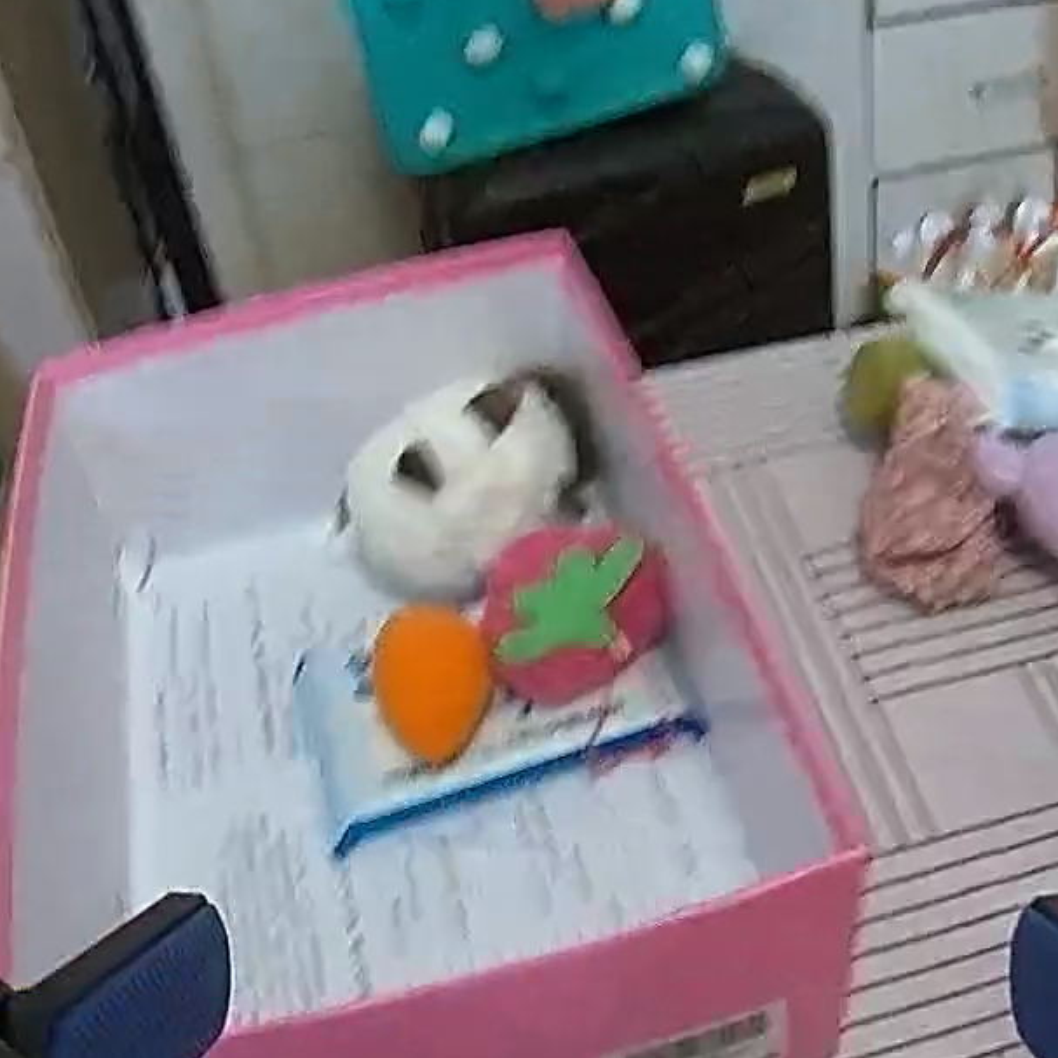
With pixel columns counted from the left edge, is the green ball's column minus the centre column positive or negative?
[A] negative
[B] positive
B
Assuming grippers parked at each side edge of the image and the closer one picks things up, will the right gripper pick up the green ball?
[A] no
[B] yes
B
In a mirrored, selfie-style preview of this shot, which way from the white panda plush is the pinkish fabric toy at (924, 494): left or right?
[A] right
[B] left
B
